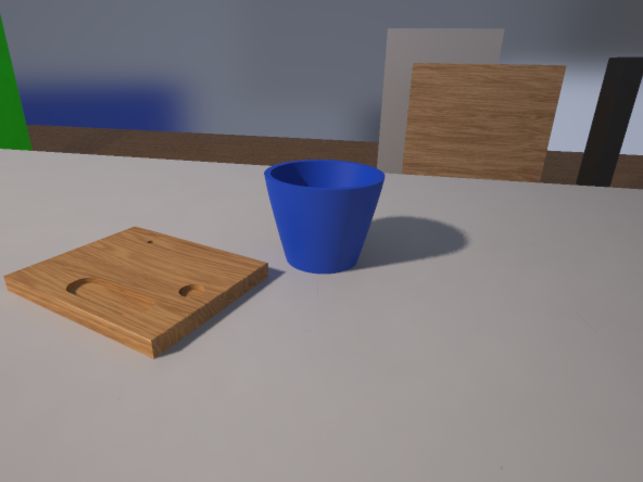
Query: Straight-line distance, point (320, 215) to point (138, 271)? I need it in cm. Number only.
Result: 12.8
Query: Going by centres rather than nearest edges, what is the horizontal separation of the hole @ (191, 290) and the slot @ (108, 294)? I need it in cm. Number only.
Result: 4.9
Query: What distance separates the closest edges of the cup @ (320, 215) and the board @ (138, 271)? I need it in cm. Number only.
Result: 2.0
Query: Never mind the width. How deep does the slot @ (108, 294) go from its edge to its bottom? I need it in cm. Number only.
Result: 0.4
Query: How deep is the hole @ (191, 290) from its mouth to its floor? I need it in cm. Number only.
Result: 0.4
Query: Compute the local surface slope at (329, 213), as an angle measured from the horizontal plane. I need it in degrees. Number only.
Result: 78
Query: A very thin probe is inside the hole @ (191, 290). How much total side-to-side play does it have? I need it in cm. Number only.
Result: 1.6
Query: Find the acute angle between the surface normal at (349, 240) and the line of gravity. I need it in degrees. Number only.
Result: 76
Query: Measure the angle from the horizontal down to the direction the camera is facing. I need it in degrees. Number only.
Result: 23
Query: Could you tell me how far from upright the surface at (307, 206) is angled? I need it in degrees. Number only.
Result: 12
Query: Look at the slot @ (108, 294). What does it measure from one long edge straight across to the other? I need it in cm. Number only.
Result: 2.1
